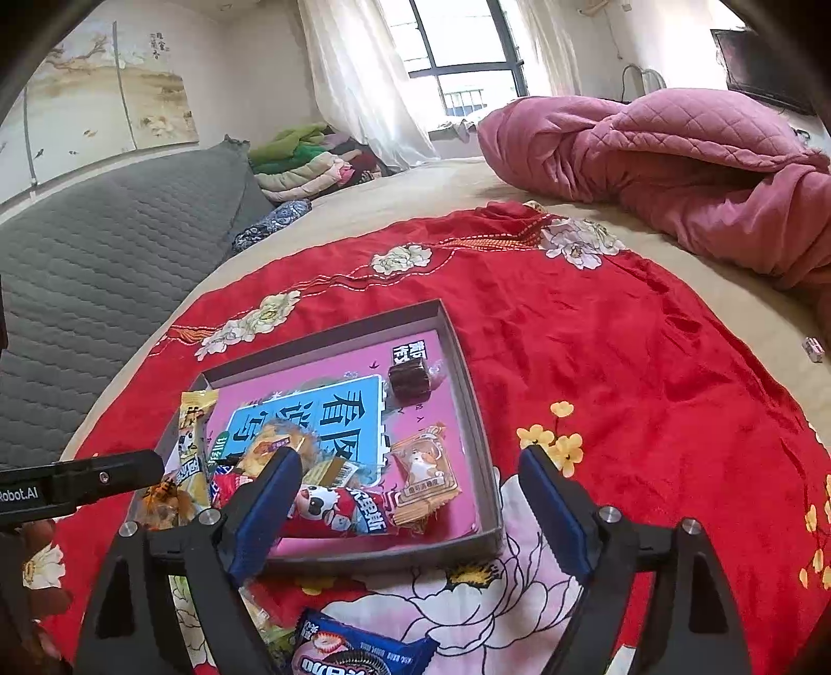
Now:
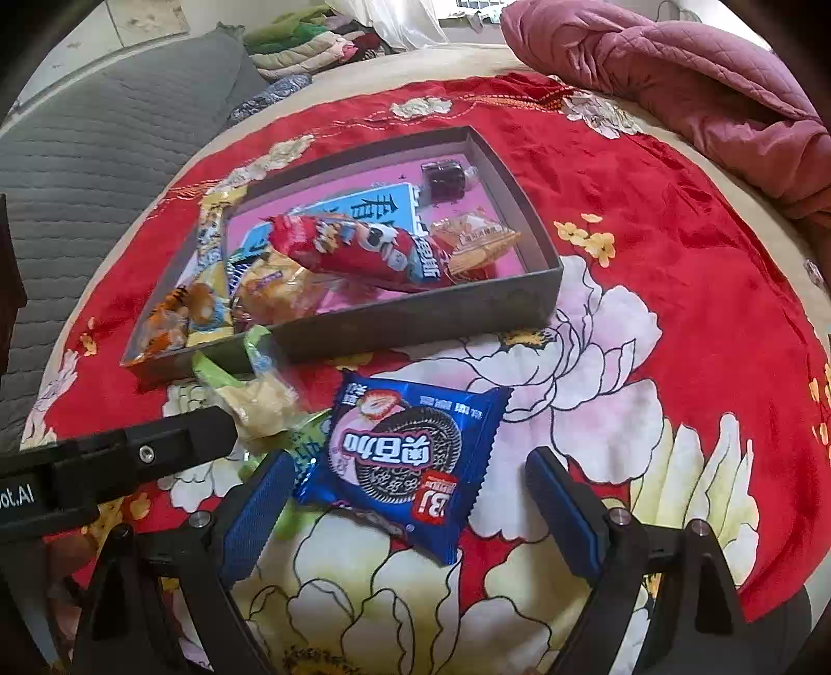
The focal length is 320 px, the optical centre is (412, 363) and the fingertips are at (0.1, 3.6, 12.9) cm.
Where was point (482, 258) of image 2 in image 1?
[425, 511]
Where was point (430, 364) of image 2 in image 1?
[381, 599]
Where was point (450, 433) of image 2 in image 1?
[383, 672]
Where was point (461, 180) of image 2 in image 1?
[426, 383]
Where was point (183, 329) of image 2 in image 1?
[172, 522]
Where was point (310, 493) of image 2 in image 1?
out of view
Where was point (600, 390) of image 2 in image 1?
[537, 627]
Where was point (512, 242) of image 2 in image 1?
[454, 496]
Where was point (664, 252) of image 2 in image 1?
[641, 438]
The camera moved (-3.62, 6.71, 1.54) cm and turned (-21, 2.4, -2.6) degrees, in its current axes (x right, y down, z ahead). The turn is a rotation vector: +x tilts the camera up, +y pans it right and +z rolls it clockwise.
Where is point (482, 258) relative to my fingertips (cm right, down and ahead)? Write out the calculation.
Match in image 1: (425, 511)
Lens distortion: too large to triangulate
Depth by eye ≈ 14.6 cm
Right of the camera ≈ 3.4 cm
Down from the camera ≈ -5.0 cm
Offset = (right, down, depth) - fingertips = (3.4, -5.0, 14.6) - (0.1, 3.6, 12.9) = (3.3, -8.6, 1.7) cm
If I closed now, would that point be between the fingertips? no
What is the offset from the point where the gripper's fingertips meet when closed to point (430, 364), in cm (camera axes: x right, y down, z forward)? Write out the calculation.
Match in image 1: (381, 599)
Lens distortion: too large to triangulate
Depth by eye ≈ 15.3 cm
Right of the camera = (x - centre x) * depth / focal length = (430 - 412) * 15.3 / 320 = 0.9 cm
Down from the camera = (y - centre y) * depth / focal length = (364 - 363) * 15.3 / 320 = 0.0 cm
Offset = (right, down, depth) - fingertips = (0.9, 0.0, 15.3) - (0.1, 3.6, 12.9) = (0.8, -3.6, 2.4) cm
If I closed now, would that point be between the fingertips? no
